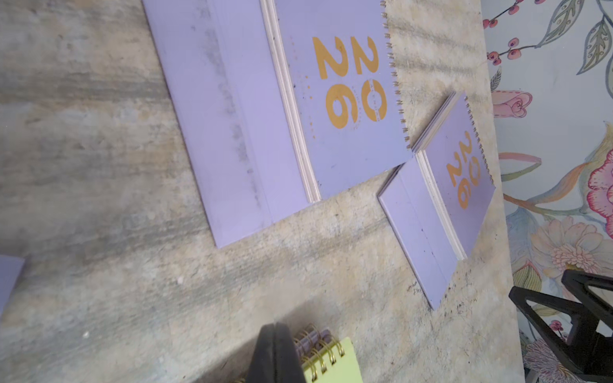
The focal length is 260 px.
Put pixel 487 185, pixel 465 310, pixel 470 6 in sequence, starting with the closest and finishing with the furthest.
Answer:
pixel 465 310 → pixel 487 185 → pixel 470 6

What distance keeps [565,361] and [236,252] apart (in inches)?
14.25

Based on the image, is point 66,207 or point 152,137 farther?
point 152,137

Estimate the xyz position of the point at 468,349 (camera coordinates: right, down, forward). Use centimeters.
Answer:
(20.8, 19.3, 37.1)

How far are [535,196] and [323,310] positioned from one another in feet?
1.65

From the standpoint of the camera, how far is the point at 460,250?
0.34 meters

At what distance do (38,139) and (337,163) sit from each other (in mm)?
176

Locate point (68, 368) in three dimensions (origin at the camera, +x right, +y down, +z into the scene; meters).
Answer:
(-0.107, 0.075, 0.106)

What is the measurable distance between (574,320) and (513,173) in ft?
0.93

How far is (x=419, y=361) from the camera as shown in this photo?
293 mm

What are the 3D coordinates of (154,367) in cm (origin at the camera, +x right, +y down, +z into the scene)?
(-8.0, 8.7, 12.9)

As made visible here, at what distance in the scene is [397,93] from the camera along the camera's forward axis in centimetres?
27.0

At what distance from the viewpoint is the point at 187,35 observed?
146 mm

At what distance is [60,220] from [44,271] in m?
0.02

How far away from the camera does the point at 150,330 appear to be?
129mm

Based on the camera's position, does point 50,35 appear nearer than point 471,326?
Yes

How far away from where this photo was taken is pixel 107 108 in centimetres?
12.1

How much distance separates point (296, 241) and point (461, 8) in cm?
42.5

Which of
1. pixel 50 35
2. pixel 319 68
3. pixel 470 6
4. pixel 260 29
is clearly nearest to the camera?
pixel 50 35

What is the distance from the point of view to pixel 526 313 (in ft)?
1.06

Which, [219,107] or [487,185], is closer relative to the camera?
[219,107]

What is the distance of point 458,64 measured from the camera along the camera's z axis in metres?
0.40

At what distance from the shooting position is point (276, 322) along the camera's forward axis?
0.18m
